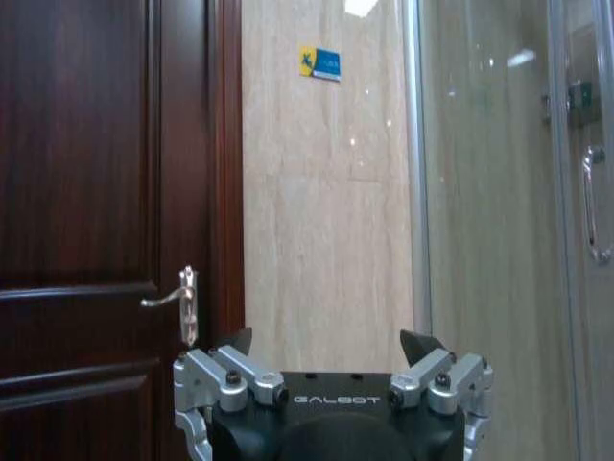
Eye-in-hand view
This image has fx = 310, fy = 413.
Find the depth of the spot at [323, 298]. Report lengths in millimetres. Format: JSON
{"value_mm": 829}
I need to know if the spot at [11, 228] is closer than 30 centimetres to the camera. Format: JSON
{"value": false}
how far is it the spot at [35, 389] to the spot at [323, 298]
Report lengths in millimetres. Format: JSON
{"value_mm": 668}
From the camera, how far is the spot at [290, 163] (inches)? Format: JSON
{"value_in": 32.2}
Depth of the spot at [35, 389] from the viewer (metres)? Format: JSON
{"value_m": 0.686}
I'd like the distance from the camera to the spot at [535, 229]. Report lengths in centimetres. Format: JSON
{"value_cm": 65.4}
